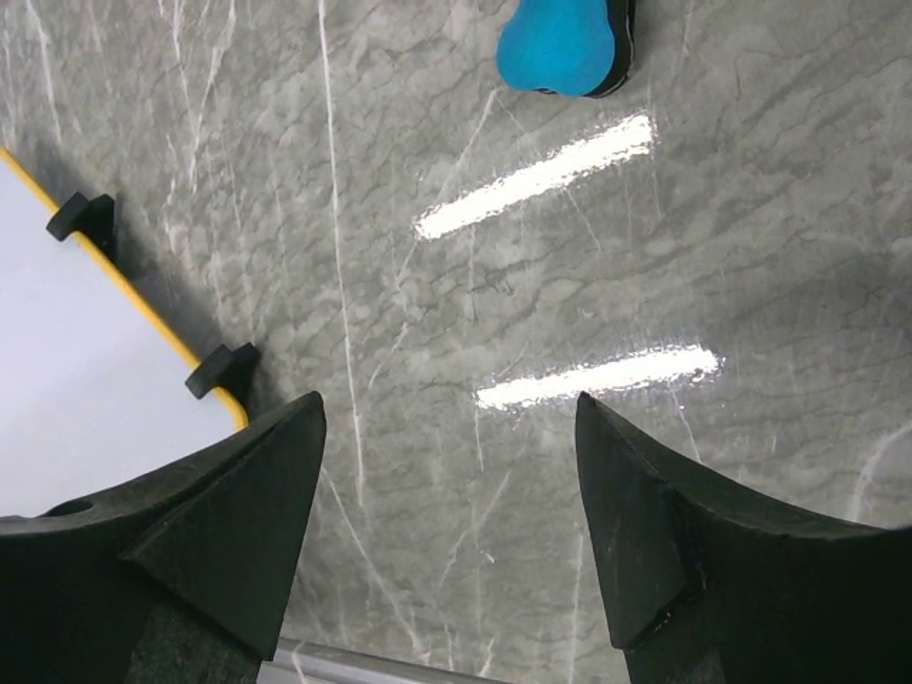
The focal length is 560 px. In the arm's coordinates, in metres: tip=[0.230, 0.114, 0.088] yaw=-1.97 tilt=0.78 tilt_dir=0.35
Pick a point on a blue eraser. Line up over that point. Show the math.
Blue eraser: at (567, 49)
Where the gripper would land: (573, 330)
Gap right in the picture ≈ 0.002 m
Gap up in the picture ≈ 0.093 m
Picture right, in the arm's axes = (cos(yaw), sin(yaw)) = (cos(-1.97), sin(-1.97)) = (-0.389, -0.921)
Picture up, in the arm's axes = (-sin(yaw), cos(yaw)) = (0.921, -0.389)
Move = gap right × picture right + gap up × picture up = 0.002 × (-0.389, -0.921) + 0.093 × (0.921, -0.389) = (0.085, -0.038) m
Goal = tip + move = (0.230, 0.114) + (0.085, -0.038) = (0.315, 0.076) m
Distance to move = √(0.085² + (-0.038)²) = 0.093 m
Lined up to begin with (within 0.02 m)? 0.093 ≥ 0.02, so no
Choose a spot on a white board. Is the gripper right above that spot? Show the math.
White board: at (100, 409)
Where the gripper would land: (573, 330)
Gap right in the picture ≈ -0.260 m
Gap up in the picture ≈ -0.077 m
Picture right, in the arm's axes = (cos(yaw), sin(yaw)) = (cos(-1.97), sin(-1.97)) = (-0.389, -0.921)
Picture up, in the arm's axes = (-sin(yaw), cos(yaw)) = (0.921, -0.389)
Move = gap right × picture right + gap up × picture up = -0.260 × (-0.389, -0.921) + (-0.077) × (0.921, -0.389) = (0.030, 0.269) m
Goal = tip + move = (0.230, 0.114) + (0.030, 0.269) = (0.260, 0.383) m
Distance to move = √(0.030² + 0.269²) = 0.271 m
Lined up (within 0.02 m)? 0.271 ≥ 0.02, so no
